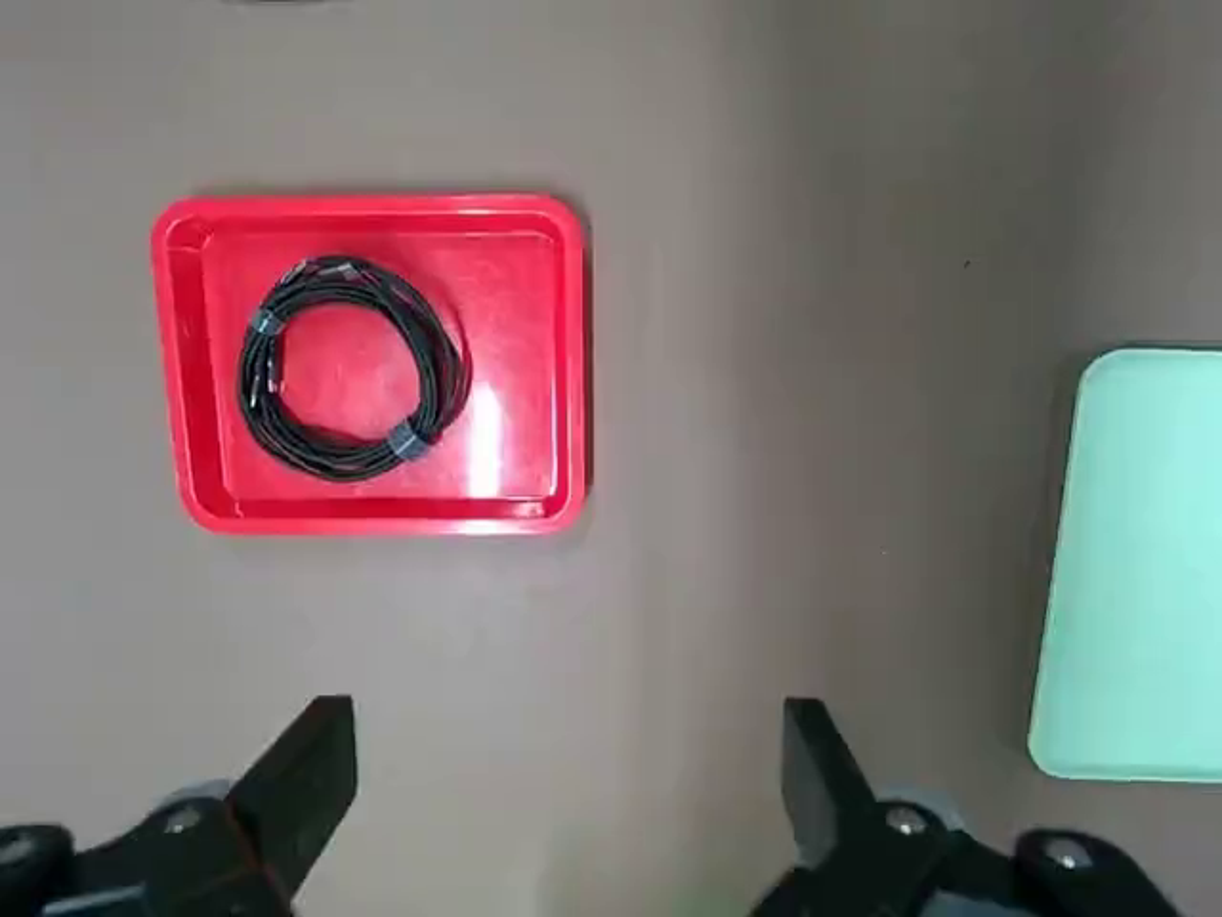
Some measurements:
Q1. With the green tray at column 1127, row 707 as the goal, is the required motion of the red tray at column 493, row 258 to the left or to the right in the image?
A1. right

Q2. Do you think the red tray at column 493, row 258 is too wide for the gripper fingers if they open to 200 millimetres? Return a boolean.
A2. true

Q3. Direction in the image for moving the red tray at column 493, row 258 to the green tray at column 1127, row 707? Answer up or down.
A3. down

